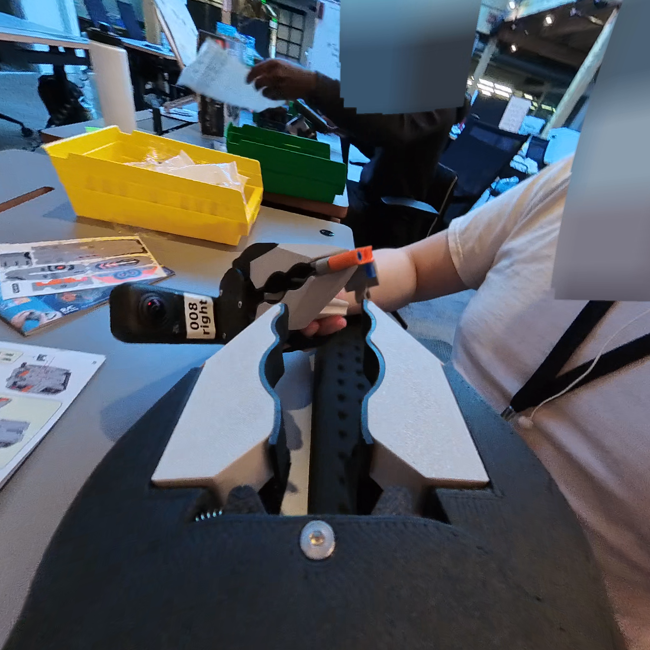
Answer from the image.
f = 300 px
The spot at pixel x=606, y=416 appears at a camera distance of 23.7cm.
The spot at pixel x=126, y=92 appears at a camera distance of 75.7cm.
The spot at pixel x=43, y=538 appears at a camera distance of 19.6cm.
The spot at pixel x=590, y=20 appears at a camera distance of 478.7cm.
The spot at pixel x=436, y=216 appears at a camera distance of 114.6cm.
